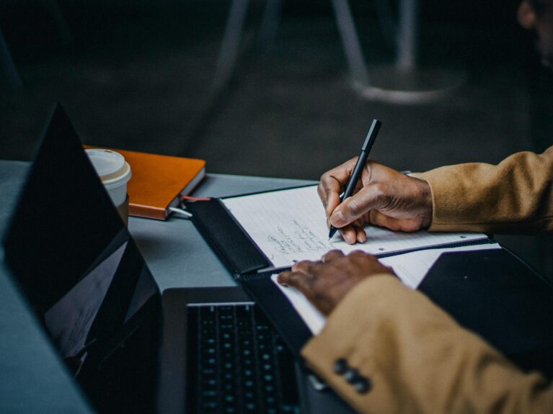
**Checking: how far is the notepad page at (308, 228) from my camera right now?
A. 29.4 centimetres B. 102.9 centimetres C. 192.3 centimetres D. 55.0 centimetres**
B.

**Checking: how far is the coffee cup at (112, 176) from my camera right now?
A. 94.2 centimetres B. 31.5 centimetres C. 54.5 centimetres**
A.

**Checking: how far is the black pen at (359, 164) from my camera right now?
A. 383.8 centimetres B. 200.1 centimetres C. 736.1 centimetres D. 104.3 centimetres**
D.

**Checking: how far is the black leather portfolio at (449, 284) from my camera right now?
A. 653.8 centimetres B. 174.7 centimetres C. 90.3 centimetres D. 338.0 centimetres**
C.

**Checking: how far is the orange notebook at (159, 181) from my camera right now?
A. 111.2 centimetres B. 71.9 centimetres**
A.

**Checking: how far is the jacket sleeve at (520, 191) from my camera right now?
A. 105.5 centimetres B. 232.0 centimetres**
A.

**How long is the notepad page at (308, 228) from one end to the other?
A. 45.3 centimetres B. 29.3 centimetres**
B.

